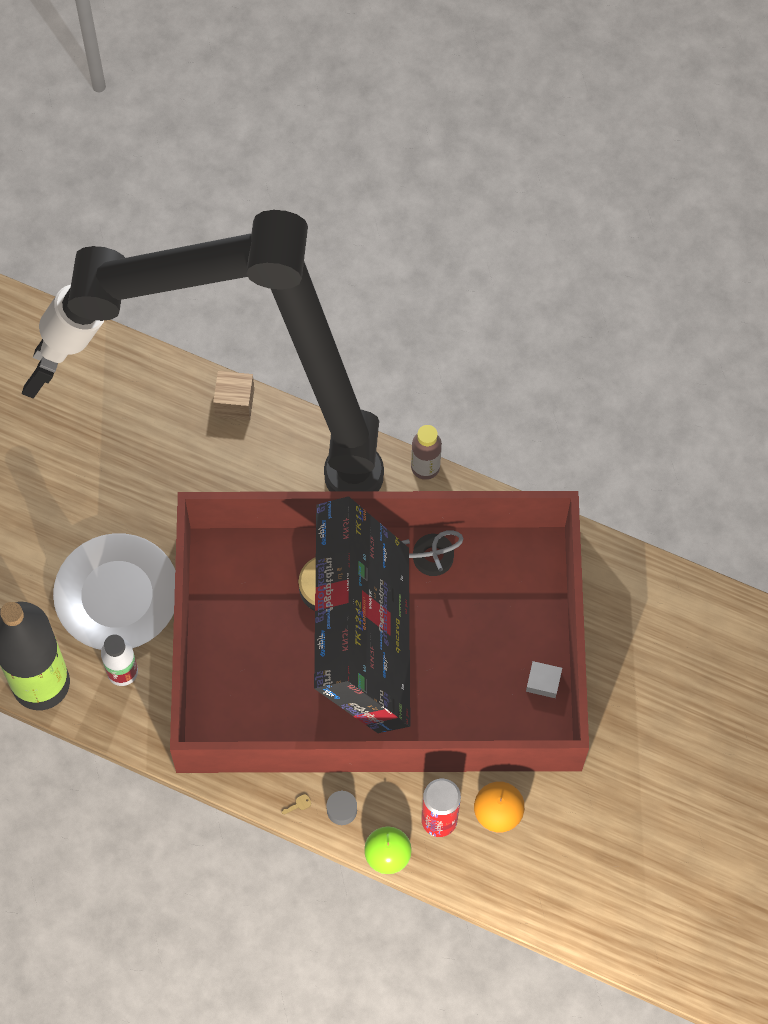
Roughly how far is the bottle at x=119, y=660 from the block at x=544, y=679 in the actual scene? approximately 0.6 metres
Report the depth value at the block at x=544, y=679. approximately 3.4 metres
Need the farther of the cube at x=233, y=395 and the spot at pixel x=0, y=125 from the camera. the spot at pixel x=0, y=125
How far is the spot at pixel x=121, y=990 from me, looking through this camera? approximately 4.1 metres
